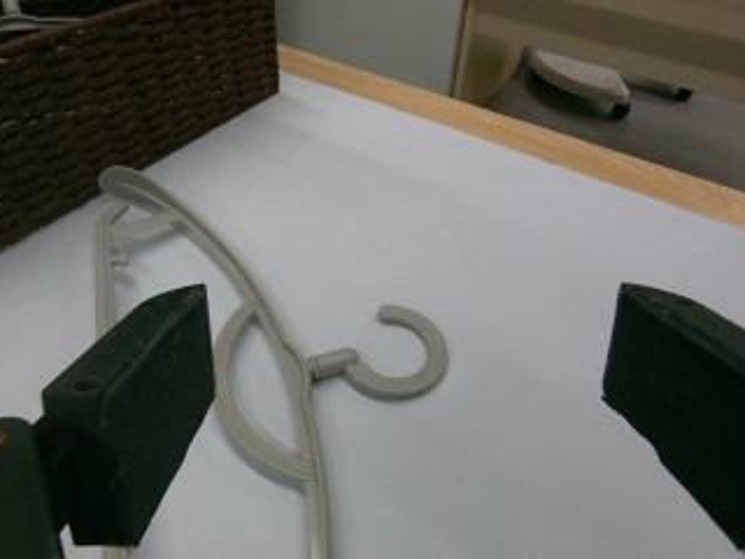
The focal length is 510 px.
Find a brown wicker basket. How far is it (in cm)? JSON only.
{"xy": [3, 122], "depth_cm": 30.9}
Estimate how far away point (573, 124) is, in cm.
168.2
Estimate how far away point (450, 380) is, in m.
0.28
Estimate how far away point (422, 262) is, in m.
0.35
